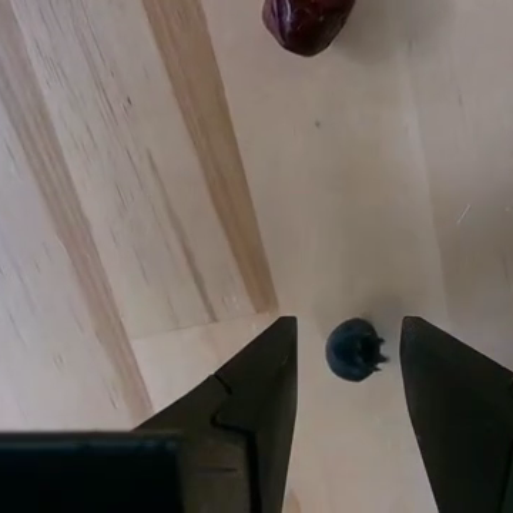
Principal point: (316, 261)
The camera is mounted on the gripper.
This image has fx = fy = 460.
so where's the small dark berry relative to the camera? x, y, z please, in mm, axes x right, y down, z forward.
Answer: [10, 22, 117]
